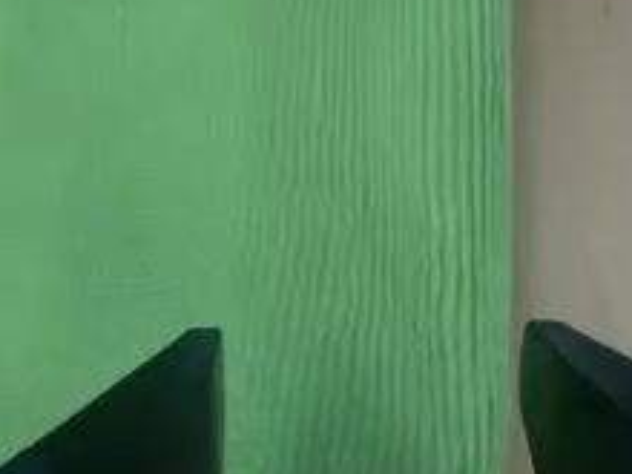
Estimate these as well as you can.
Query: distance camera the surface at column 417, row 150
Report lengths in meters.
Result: 0.154
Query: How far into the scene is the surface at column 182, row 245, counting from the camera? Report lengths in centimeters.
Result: 16.2
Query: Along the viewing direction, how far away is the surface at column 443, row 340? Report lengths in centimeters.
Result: 14.7
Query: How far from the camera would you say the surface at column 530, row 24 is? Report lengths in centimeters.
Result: 16.4
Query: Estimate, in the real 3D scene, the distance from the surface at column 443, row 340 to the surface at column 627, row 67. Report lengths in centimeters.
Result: 5.7
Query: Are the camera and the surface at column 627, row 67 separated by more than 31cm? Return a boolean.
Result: false
